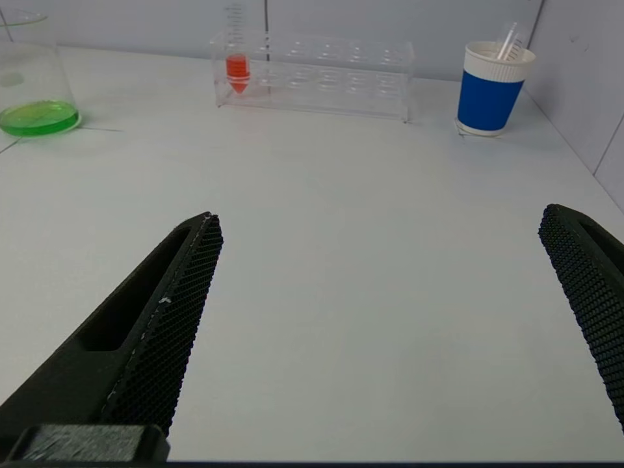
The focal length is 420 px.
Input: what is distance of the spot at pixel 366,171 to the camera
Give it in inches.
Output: About 16.4 in
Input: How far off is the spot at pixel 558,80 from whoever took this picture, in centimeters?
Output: About 52.2 cm
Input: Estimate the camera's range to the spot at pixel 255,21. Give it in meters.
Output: About 0.647 m
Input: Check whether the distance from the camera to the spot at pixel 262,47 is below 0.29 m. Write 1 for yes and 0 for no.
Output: 0
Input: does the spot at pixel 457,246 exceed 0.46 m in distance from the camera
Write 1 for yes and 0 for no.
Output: 0
